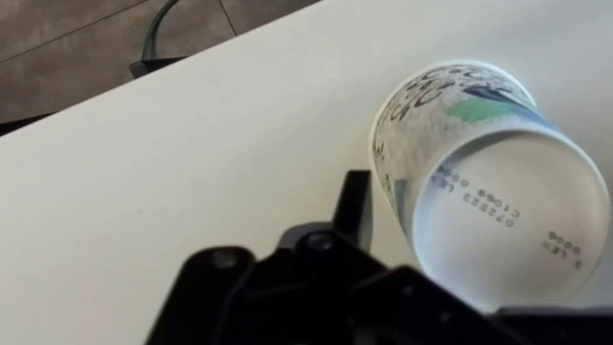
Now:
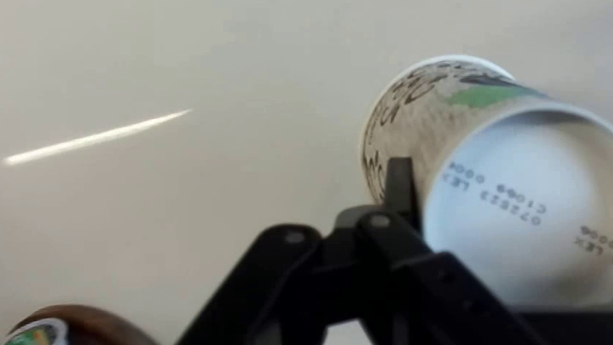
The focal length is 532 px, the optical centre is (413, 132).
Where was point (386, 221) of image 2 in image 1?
on the gripper
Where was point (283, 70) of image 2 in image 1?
[125, 341]
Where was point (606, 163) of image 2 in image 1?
moved
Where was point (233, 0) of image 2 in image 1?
[47, 271]
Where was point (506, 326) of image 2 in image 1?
on the gripper
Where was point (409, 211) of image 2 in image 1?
on the gripper
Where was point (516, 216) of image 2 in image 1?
moved
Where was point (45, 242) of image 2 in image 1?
out of view
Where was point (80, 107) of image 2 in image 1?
out of view
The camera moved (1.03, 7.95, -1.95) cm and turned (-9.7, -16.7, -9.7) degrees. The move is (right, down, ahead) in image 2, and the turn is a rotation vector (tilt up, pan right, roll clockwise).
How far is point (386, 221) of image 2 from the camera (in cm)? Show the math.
In image 1: it moves with the camera, so can't triangulate
Depth ≈ 12.2 cm
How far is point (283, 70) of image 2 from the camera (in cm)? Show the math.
In image 1: (125, 341)
Lens distortion: small
Corrected for the turn = (125, 341) rotated by (9.7, 16.7, 9.7) degrees = (291, 195)
Parallax in y = 195 − 70 = 125 px
Pixels from centre = 195 − 132 = 63 px
Depth = (focal length × move down − pixels from centre × move ahead) / parallax = (532 × 7.95 − 63 × (-1.95)) / 125 = (4229.4 − (-122.85)) / 125 = 4352.25 / 125 = 34.8 cm
